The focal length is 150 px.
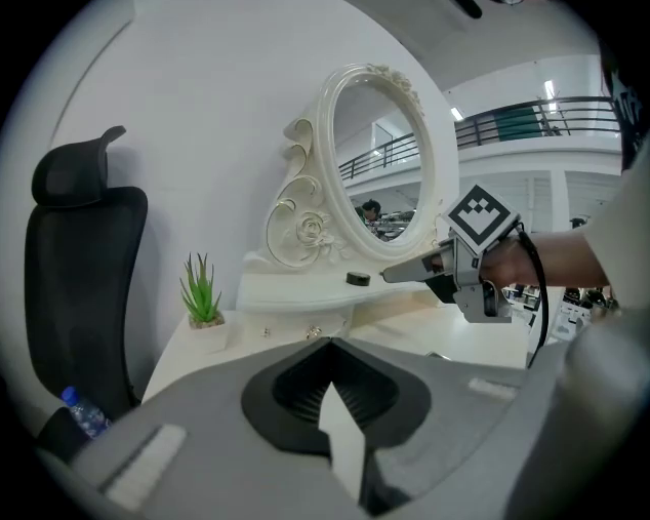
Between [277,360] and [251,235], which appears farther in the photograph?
[251,235]

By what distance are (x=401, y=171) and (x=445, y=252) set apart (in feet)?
12.079

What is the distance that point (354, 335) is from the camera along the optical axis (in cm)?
27.3

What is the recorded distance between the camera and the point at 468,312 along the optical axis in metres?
0.151

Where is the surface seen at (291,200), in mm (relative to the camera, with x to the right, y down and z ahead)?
(-65, -116, 286)

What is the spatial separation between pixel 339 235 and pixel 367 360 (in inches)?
11.89

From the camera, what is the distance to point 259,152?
292 millimetres

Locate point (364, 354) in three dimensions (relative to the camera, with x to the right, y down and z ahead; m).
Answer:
(0.022, 0.054, 0.079)

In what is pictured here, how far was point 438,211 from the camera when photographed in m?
0.527

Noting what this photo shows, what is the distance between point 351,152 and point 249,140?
5.193m

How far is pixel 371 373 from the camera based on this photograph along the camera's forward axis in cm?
6.4

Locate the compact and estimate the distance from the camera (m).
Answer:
(357,279), 0.297 m

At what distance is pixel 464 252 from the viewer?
140mm

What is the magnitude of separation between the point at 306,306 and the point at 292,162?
0.893 feet

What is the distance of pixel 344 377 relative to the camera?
84mm

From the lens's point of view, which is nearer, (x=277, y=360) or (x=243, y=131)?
(x=277, y=360)

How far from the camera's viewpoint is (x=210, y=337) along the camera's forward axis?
166 millimetres

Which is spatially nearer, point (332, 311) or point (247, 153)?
point (332, 311)
